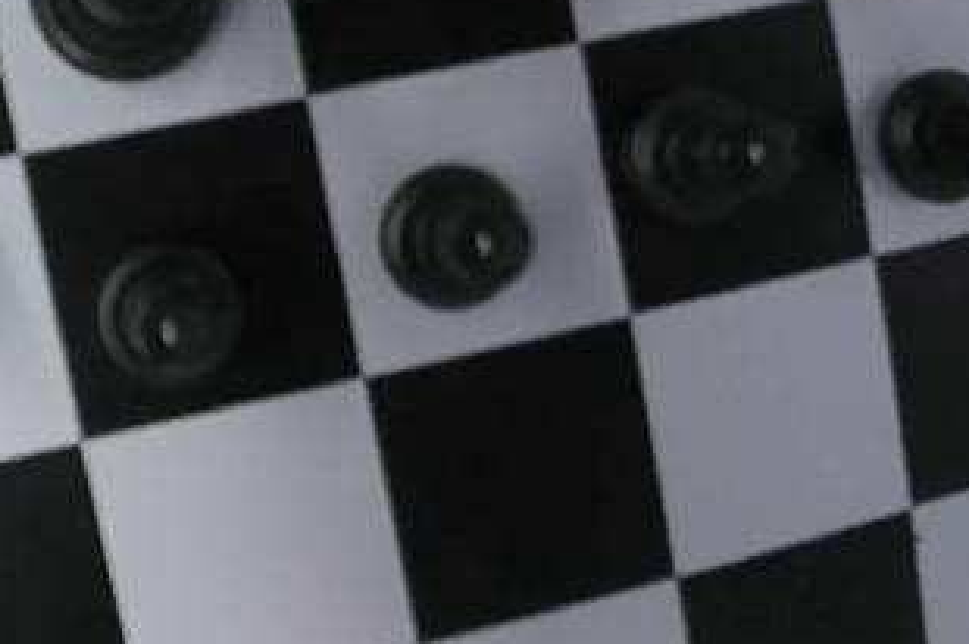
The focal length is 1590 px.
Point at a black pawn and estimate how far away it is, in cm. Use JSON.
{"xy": [454, 226], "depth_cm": 16.7}
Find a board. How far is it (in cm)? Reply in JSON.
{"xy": [829, 570], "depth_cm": 18.5}
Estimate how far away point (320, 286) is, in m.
0.173
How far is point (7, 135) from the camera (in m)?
0.167
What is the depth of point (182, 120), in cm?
17.0
